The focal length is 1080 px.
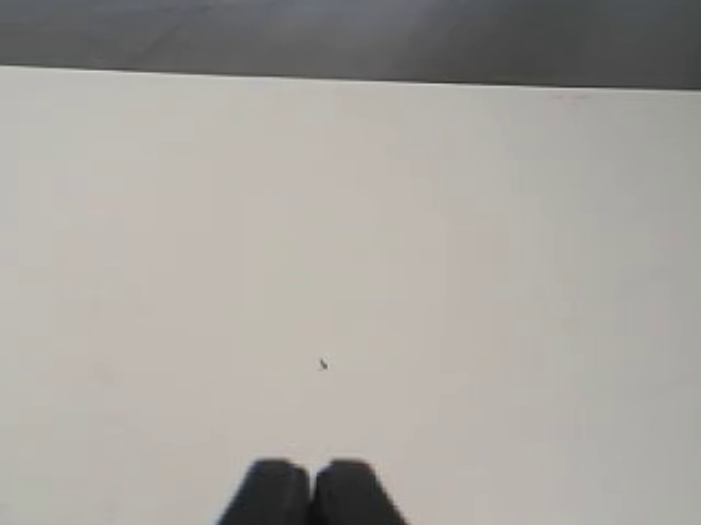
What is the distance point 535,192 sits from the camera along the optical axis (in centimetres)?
55.0

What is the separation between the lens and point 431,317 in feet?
1.49

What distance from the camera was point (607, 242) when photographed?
51.2 centimetres

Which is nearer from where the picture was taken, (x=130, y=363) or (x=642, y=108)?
(x=130, y=363)

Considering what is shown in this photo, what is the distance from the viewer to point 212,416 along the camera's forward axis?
392mm

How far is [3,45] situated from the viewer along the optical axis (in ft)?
2.89

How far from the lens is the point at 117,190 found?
525 mm

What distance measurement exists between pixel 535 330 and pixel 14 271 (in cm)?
22.2

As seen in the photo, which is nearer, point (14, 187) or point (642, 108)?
point (14, 187)

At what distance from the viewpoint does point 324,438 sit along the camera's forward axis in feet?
1.26

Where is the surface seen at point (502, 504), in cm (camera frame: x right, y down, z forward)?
(5.1, 8.2, 36.6)

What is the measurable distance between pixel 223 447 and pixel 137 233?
0.488 ft

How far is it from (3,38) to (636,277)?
23.53 inches

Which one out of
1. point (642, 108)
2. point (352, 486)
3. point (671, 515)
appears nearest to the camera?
point (352, 486)

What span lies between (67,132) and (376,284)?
0.671ft

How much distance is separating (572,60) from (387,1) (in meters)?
0.15

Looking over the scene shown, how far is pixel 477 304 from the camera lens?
18.29 inches

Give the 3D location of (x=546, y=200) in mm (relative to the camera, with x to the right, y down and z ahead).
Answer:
(96, -30, 542)

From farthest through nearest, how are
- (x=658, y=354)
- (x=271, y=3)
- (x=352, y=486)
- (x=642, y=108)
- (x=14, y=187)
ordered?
(x=271, y=3) → (x=642, y=108) → (x=14, y=187) → (x=658, y=354) → (x=352, y=486)

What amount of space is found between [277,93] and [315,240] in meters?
0.16

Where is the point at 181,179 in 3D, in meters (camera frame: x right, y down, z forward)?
(-0.084, -0.042, 0.537)

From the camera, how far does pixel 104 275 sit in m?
0.46
